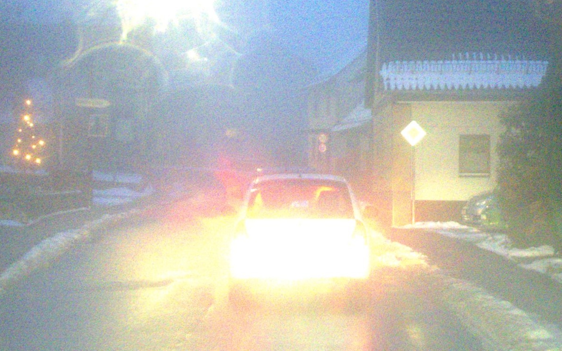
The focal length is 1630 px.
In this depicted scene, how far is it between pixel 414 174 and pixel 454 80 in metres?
2.37

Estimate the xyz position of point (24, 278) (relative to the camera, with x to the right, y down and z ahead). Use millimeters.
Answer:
(-3366, 1342, 21508)

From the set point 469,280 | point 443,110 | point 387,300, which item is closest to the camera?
point 387,300

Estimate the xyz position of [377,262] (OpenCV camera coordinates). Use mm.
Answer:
(1016, 911, 17140)

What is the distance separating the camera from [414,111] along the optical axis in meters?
37.5

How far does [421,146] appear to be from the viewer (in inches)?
1465

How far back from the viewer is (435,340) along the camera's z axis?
37305 mm

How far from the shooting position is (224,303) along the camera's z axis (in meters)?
17.2

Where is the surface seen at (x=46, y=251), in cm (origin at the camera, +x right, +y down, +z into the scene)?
(-366, 118, 2556)

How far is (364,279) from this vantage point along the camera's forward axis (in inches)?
674

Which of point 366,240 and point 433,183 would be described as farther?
point 433,183

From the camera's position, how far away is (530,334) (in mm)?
13355

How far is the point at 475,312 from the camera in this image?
53.7 feet

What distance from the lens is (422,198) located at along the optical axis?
37645 millimetres

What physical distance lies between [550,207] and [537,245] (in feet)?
8.15

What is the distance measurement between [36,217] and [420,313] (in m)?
10.7

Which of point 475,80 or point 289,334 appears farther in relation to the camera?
point 475,80

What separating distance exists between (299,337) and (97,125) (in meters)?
37.2

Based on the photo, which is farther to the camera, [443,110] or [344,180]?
[443,110]

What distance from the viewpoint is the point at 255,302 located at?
1707cm

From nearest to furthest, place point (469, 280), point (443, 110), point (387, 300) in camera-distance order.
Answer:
point (387, 300) → point (469, 280) → point (443, 110)

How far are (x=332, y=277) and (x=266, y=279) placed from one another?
27.9 inches

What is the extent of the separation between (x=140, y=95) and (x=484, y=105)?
1854 cm
